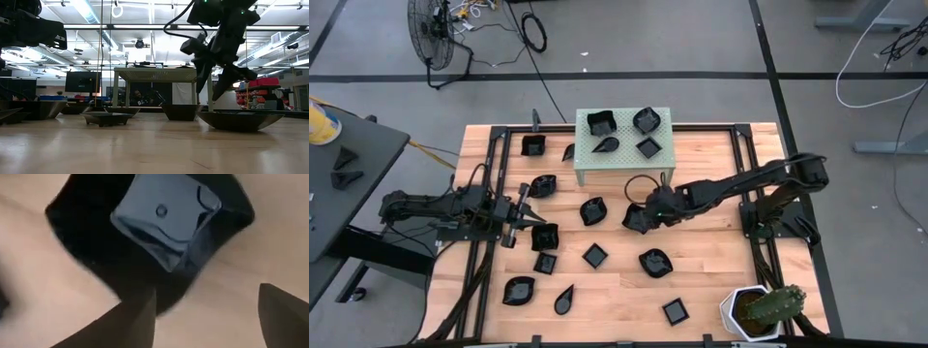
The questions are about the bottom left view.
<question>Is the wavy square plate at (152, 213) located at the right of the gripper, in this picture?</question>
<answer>no</answer>
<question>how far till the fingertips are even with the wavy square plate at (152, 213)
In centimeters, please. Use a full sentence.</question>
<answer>Only counting the approach direction, the wavy square plate at (152, 213) is forward of the fingertip plane by 6.4 cm.</answer>
